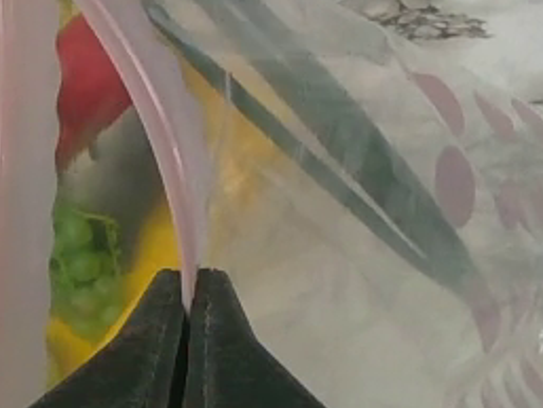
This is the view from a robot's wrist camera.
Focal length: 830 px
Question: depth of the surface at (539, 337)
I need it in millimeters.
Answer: 440

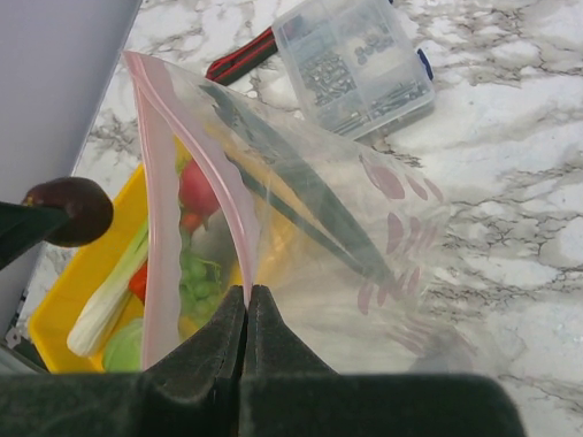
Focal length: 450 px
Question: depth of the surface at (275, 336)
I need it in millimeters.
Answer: 98

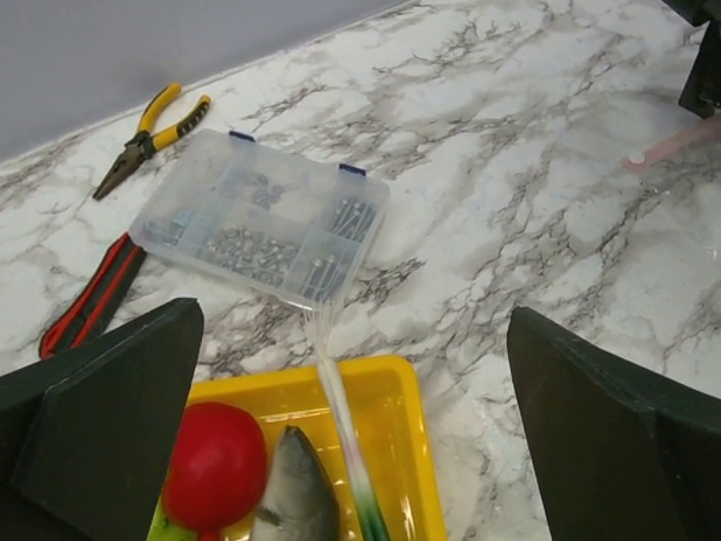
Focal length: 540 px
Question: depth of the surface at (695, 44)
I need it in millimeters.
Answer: 623

